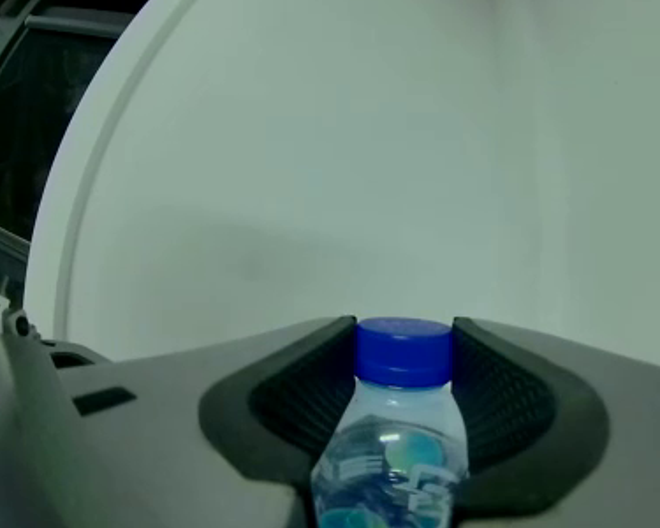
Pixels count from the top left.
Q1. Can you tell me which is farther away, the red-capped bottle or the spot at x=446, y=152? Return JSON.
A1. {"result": null}

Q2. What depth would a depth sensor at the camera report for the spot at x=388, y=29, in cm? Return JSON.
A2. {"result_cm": 53}

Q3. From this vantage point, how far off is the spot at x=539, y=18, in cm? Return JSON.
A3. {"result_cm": 42}

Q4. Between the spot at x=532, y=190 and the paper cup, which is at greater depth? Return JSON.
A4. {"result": null}

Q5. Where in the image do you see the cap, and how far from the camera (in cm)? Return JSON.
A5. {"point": [403, 351], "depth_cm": 8}

